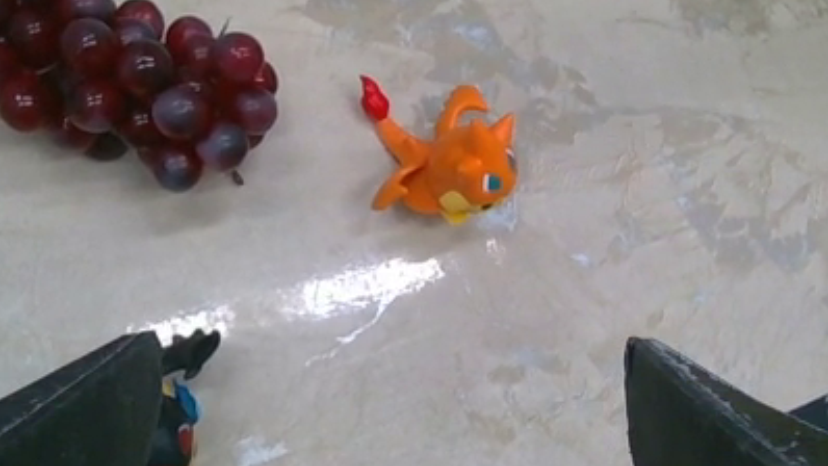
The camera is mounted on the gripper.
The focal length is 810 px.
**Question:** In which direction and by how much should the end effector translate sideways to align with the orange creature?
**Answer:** right: 2.0 cm

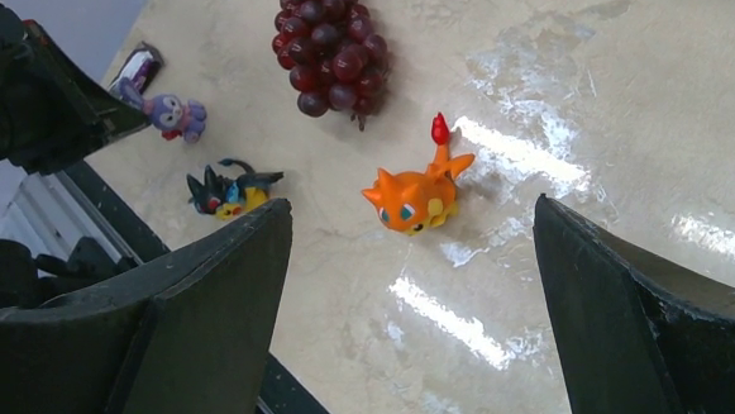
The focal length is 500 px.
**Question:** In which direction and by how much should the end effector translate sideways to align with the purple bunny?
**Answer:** left: 22.5 cm

